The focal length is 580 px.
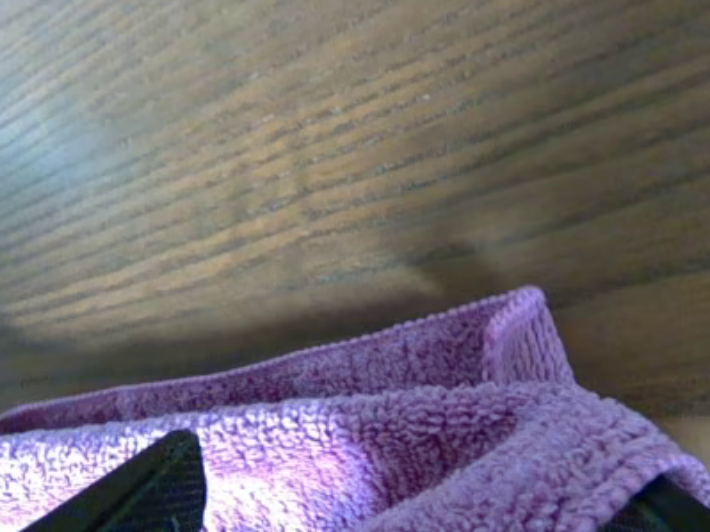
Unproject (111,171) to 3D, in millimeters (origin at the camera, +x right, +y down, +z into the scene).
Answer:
(-81, -31, 196)

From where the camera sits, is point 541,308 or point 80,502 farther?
point 541,308

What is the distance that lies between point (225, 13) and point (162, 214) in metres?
0.063

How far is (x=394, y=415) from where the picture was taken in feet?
0.399

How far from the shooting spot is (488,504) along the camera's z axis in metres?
0.078

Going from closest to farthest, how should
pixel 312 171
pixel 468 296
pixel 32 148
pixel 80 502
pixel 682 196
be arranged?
pixel 80 502 → pixel 682 196 → pixel 468 296 → pixel 312 171 → pixel 32 148

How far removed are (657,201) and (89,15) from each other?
189mm

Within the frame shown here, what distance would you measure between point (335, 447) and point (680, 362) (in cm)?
7.4

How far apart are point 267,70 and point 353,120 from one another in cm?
3.2

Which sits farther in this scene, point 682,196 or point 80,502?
point 682,196

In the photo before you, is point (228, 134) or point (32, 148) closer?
point (228, 134)

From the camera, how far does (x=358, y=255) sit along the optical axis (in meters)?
0.149

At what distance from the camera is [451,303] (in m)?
0.137

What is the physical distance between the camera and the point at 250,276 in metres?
0.167

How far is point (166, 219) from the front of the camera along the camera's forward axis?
183 mm

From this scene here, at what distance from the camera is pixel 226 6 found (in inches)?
6.73

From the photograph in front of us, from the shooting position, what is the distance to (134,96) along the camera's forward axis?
0.624ft

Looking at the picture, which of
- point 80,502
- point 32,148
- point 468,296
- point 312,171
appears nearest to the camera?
point 80,502

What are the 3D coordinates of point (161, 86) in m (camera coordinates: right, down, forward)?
(-0.061, -0.056, 0.184)

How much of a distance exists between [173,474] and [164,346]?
9.7 cm

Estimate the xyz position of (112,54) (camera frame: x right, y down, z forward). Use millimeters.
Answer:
(-80, -70, 195)

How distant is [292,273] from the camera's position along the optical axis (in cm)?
16.0

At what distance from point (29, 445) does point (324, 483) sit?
9.3 cm
